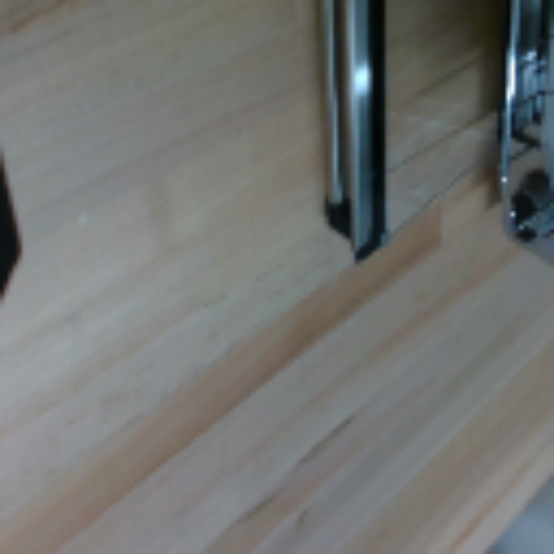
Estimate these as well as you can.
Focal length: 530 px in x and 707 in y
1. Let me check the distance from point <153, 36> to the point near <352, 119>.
roughly 13.0 centimetres
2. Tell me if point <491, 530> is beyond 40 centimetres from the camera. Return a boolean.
true
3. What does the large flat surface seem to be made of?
It seems to be made of wood.
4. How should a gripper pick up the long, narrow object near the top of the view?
Grip gently across its narrow width.
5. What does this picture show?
A blurry close view of a pale, striped wood-look surface, with a long shiny silver-and-black object at the top and part of another shiny metallic object at the right edge.
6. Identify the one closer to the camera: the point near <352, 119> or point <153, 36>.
Point <153, 36> is closer to the camera.
